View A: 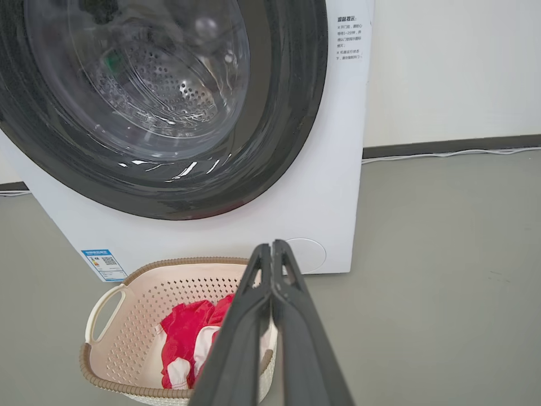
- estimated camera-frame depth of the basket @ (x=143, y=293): 55.6cm
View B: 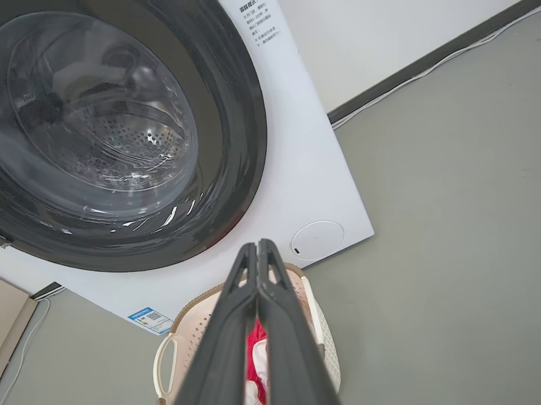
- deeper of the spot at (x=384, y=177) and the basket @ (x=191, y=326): The spot at (x=384, y=177)
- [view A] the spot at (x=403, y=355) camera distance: 50.4cm
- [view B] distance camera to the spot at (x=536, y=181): 57.6cm
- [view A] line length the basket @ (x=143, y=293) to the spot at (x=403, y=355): 53.3cm
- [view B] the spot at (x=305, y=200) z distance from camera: 54.8cm
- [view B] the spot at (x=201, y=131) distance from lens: 41.1cm
